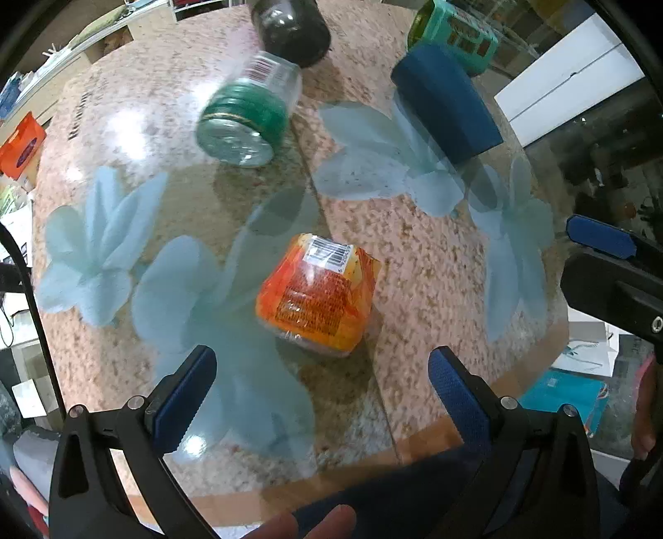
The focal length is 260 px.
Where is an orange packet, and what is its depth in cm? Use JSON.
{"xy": [316, 300], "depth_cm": 12.4}
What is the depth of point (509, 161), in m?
0.25
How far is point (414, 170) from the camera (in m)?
0.21
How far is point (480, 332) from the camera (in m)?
0.21
